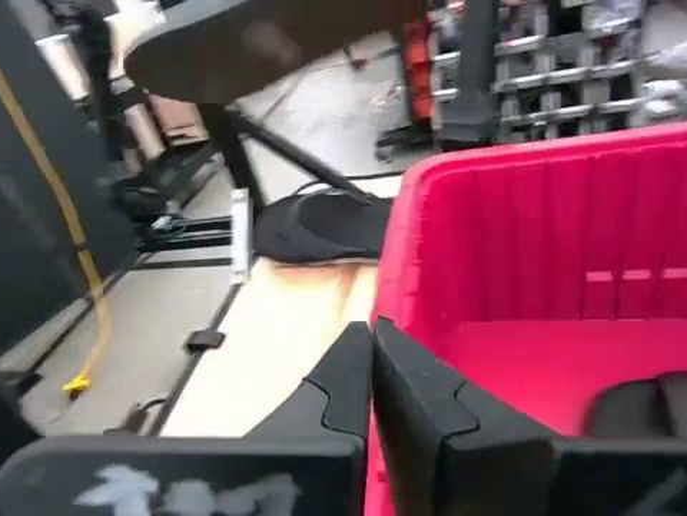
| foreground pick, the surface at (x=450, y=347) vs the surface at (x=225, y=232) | the surface at (x=450, y=347) |
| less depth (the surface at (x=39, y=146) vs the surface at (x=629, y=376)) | the surface at (x=629, y=376) |
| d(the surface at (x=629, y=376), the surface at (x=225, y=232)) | 64 cm |
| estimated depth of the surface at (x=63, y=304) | 234 cm |
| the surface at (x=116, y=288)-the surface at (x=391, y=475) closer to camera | the surface at (x=391, y=475) |
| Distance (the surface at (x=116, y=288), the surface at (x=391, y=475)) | 271 cm |
